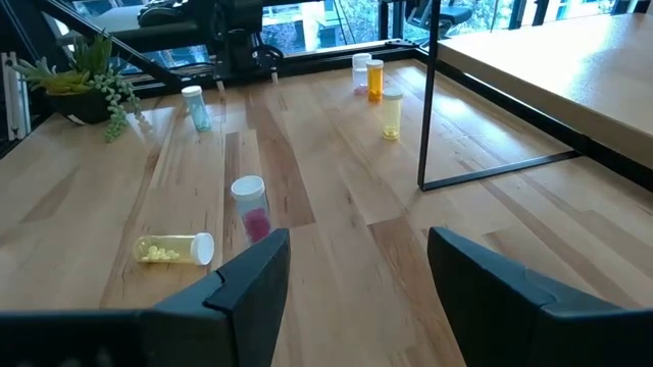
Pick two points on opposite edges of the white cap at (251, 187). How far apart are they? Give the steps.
True size: about 2.6 cm
Edges: (232, 192), (264, 184)
Size in pixels = sqrt((264 - 232)^2 + (192 - 184)^2) = 33 px
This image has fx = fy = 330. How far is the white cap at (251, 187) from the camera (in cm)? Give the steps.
Depth = focal length * true size / size in pixels = 330 * 2.6 / 33 = 26.0 cm
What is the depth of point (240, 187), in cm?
26.7
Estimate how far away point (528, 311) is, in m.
0.062
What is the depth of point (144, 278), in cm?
27.3
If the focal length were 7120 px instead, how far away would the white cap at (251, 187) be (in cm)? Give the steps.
Depth = focal length * true size / size in pixels = 7120 * 2.6 / 33 = 561.0 cm
